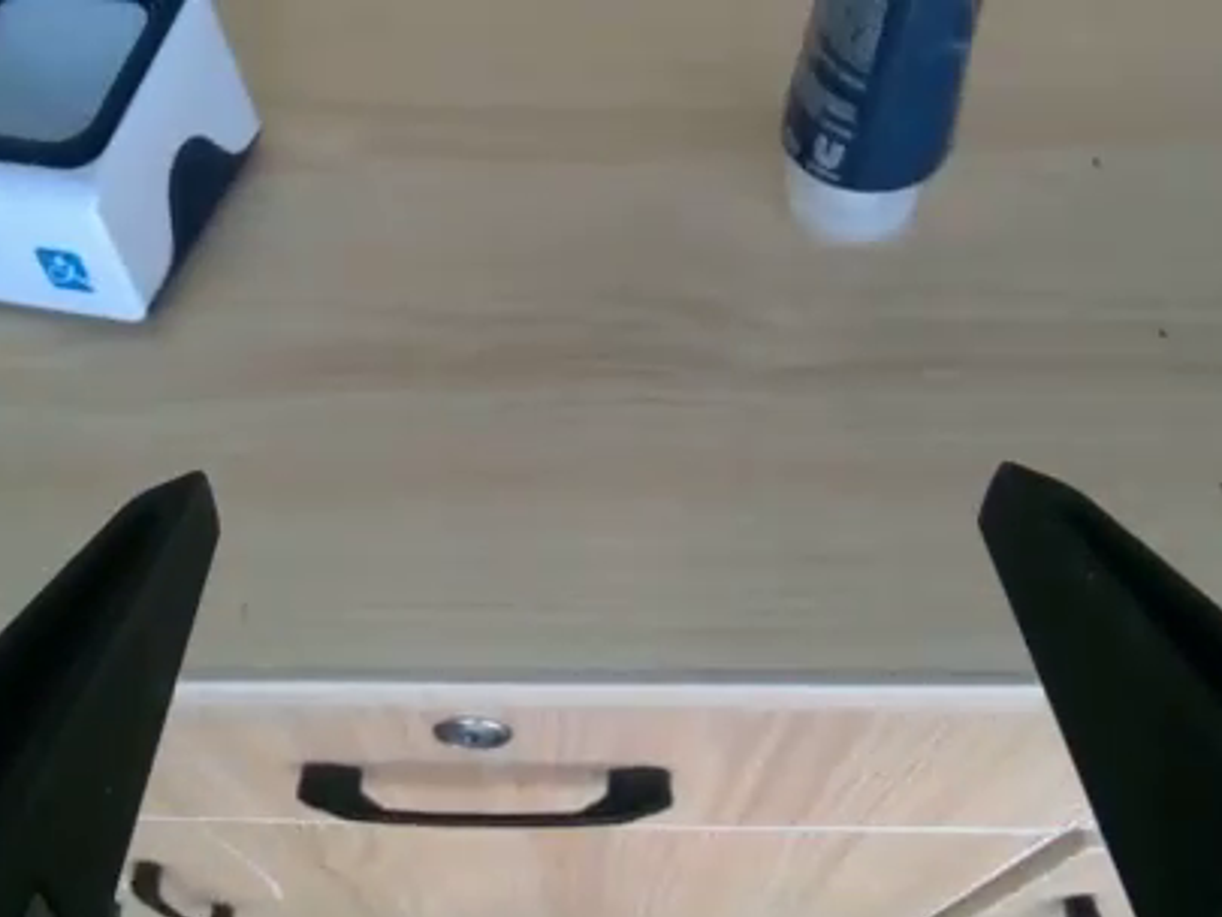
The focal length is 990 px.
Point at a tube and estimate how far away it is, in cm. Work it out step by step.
Pixel: (873, 110)
Opposite edges: (789, 95), (951, 130)
Apparent size = sqrt((951 - 789)^2 + (130 - 95)^2) = 166 px
Actual size: about 5.4 cm
Depth = focal length * actual size / apparent size = 990 * 5.4 / 166 = 32.2 cm
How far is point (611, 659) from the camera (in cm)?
28.3
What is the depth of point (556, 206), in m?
0.380
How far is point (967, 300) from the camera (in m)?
0.347
